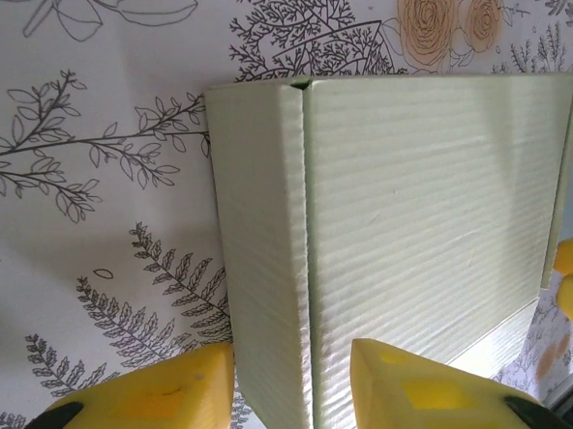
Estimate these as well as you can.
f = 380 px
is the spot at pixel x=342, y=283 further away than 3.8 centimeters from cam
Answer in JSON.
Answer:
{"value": true}
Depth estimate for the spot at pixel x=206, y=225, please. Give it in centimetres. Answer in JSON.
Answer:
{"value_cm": 11.6}
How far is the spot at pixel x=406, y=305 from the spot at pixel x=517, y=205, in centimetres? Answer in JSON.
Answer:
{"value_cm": 6.9}
